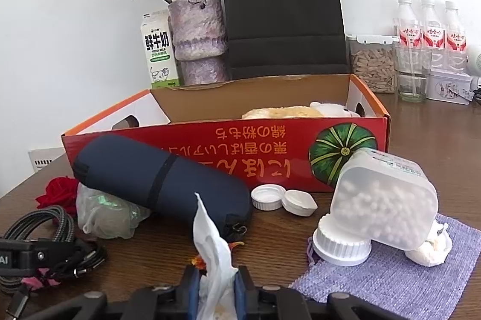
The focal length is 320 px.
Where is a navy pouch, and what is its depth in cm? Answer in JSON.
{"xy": [131, 170], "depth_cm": 22.3}
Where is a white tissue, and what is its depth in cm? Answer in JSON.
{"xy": [436, 247], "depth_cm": 16.9}
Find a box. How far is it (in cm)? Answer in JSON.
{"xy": [214, 143], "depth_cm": 27.4}
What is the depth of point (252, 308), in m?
0.093
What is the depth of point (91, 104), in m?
0.987
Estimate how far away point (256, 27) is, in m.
0.605
